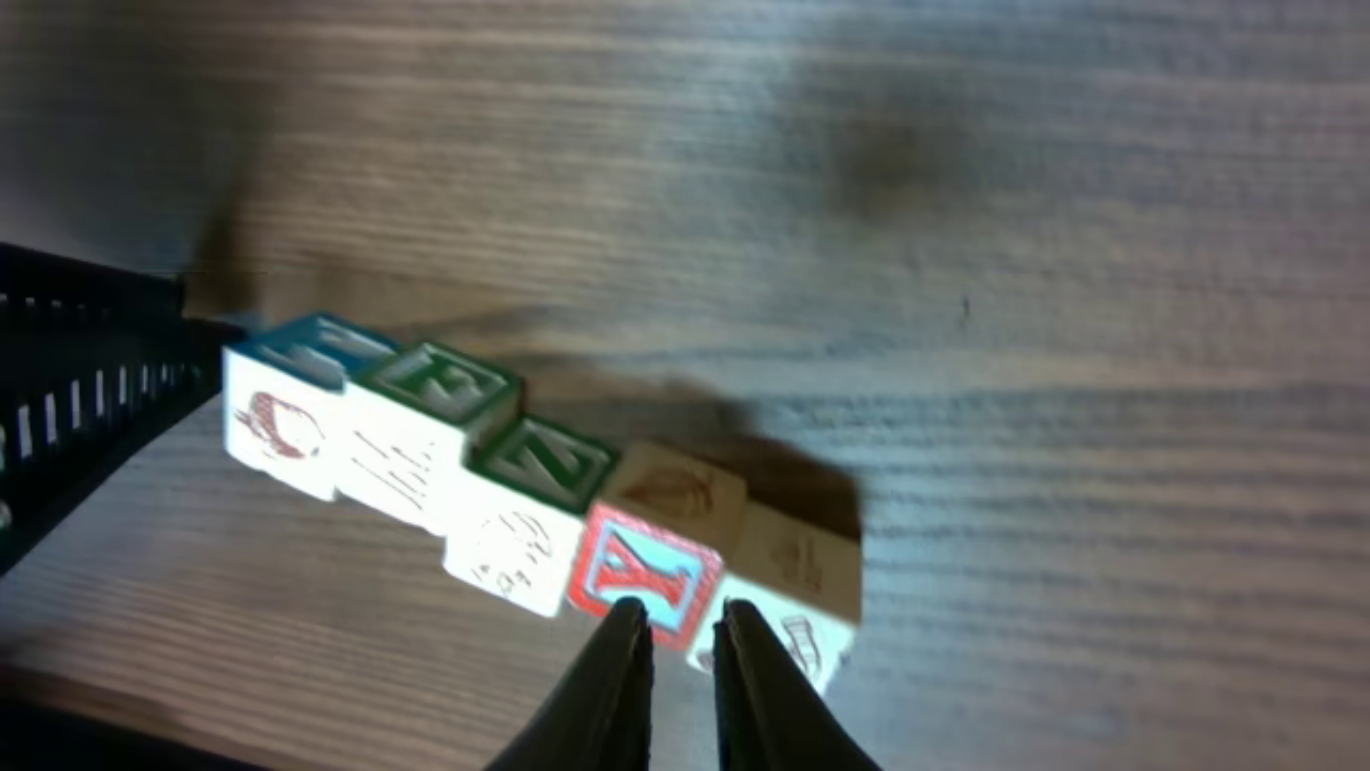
> the teal-lettered block at (431, 403) broader than 17 mm
Format: JSON
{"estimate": true}
> What's the depth of the teal-lettered block at (431, 403) in this frame in mm? Format: JSON
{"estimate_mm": 153}
